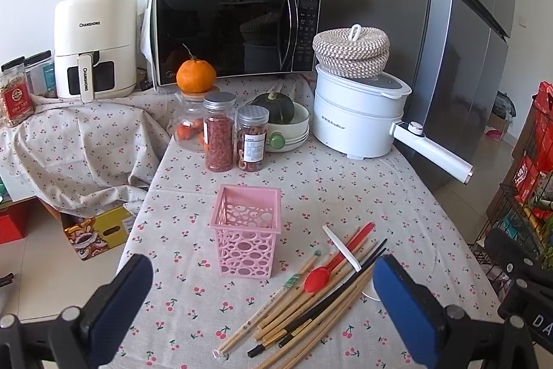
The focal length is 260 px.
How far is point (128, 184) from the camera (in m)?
0.677
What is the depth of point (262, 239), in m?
0.283
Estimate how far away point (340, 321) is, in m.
0.286
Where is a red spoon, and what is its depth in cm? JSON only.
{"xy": [316, 279], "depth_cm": 32.4}
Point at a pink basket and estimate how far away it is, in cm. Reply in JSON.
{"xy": [248, 245], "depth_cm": 29.1}
